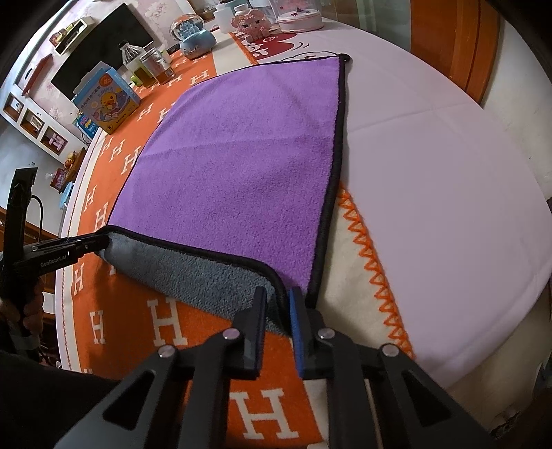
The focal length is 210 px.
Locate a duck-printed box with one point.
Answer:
(106,100)

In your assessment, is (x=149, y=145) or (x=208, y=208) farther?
(x=149, y=145)

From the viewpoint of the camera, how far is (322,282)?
0.14 m

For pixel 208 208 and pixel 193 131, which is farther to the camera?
pixel 193 131

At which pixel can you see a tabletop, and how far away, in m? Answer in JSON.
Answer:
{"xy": [431, 165], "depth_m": 0.138}

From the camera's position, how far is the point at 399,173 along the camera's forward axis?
5.68 inches

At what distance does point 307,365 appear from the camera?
0.07 m

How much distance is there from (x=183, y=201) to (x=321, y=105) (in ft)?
0.56

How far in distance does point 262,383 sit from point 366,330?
0.261 feet

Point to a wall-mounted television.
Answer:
(100, 48)

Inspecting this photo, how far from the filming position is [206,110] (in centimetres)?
24.0

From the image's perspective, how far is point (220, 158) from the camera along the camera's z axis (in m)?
0.20

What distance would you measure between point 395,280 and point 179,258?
16.6cm

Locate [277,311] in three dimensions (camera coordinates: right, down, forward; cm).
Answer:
(0.0, 4.7, 12.9)

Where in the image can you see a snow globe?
(193,35)

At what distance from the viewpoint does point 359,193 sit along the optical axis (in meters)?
0.15

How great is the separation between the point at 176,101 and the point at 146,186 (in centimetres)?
21.1

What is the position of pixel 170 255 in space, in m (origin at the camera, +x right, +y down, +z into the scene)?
(-0.094, 0.016, 0.169)

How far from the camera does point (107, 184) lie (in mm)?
285

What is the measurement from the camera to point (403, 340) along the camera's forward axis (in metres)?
0.11

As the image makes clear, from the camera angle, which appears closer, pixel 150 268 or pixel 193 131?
pixel 150 268
